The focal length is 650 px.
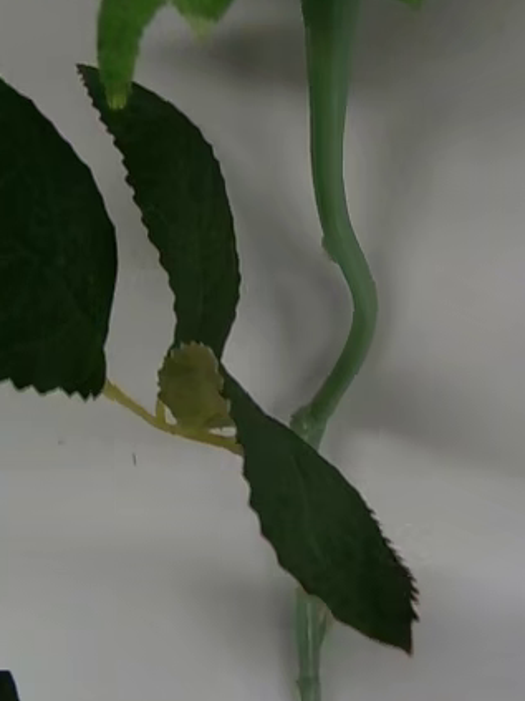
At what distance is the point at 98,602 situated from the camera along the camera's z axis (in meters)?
0.168

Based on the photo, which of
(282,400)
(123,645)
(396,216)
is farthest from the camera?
(123,645)

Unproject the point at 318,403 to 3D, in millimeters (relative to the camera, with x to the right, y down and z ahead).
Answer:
(11, 10, 126)

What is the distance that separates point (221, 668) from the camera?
17.0 cm

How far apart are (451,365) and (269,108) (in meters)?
0.055

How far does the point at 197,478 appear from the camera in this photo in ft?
0.468

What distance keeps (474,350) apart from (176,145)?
0.204 ft

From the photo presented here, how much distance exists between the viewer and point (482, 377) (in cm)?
11.8

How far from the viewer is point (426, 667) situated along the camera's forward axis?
0.504 feet

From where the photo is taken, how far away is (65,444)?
0.481 feet

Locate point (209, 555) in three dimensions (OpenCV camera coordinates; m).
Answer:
(-0.012, 0.048, 0.152)

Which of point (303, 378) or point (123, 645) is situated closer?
point (303, 378)

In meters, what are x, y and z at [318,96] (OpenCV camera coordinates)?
(0.008, -0.036, 0.094)

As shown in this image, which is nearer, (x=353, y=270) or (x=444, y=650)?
(x=353, y=270)

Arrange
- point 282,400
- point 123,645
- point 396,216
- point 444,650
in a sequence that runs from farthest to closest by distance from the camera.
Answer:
point 123,645 → point 444,650 → point 282,400 → point 396,216

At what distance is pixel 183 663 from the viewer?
0.565 feet

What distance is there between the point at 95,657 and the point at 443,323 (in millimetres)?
135

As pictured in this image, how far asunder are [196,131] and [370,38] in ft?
0.101

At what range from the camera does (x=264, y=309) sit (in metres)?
0.121

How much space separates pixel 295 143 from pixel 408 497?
74 mm

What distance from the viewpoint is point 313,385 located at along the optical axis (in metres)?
0.126

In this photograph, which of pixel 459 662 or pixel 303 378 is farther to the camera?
pixel 459 662
